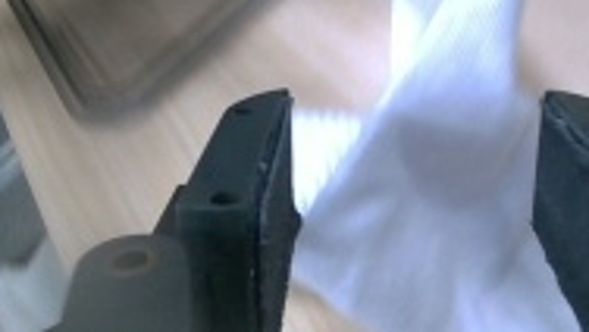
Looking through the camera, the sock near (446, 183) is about 168 millimeters away.
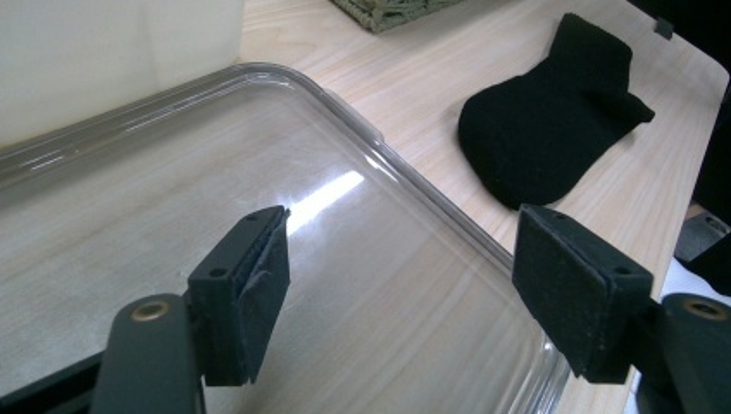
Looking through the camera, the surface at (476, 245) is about 180 millimeters away.
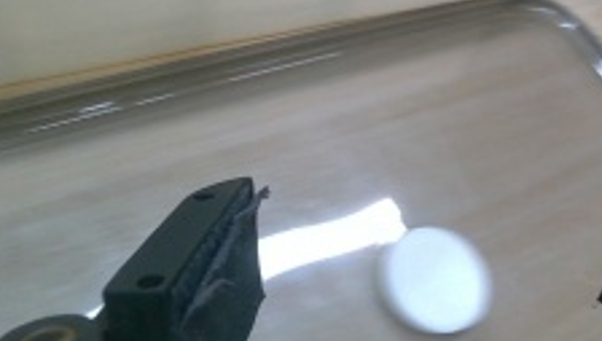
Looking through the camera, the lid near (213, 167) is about 189 millimeters away.
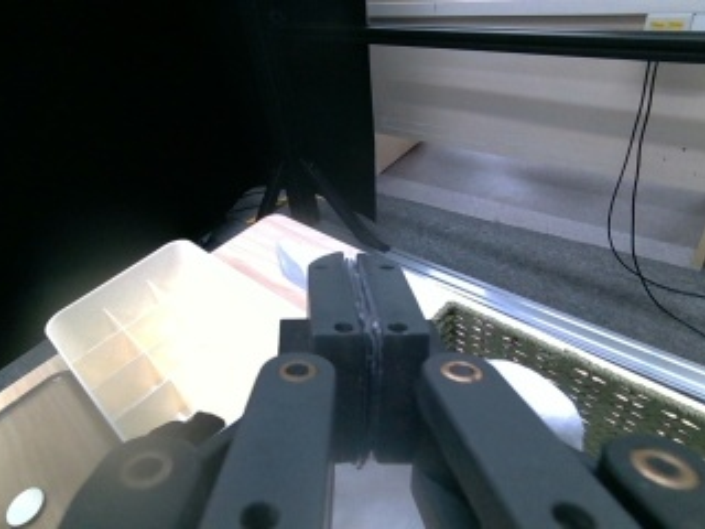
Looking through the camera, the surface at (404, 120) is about 1804 millimeters away.
